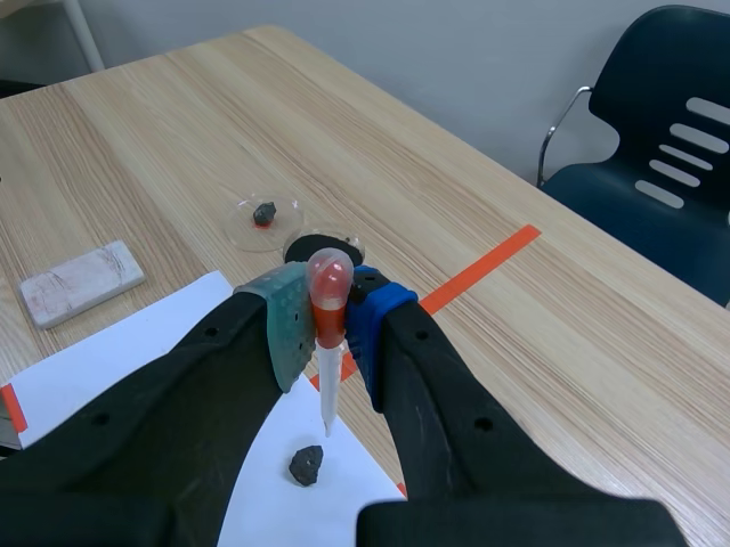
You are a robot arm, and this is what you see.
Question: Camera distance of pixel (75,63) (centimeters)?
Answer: 115.3

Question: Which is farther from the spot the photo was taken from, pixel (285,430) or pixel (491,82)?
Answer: pixel (491,82)

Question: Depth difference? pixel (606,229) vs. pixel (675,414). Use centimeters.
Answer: 55.1

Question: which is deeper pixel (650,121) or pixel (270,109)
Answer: pixel (650,121)

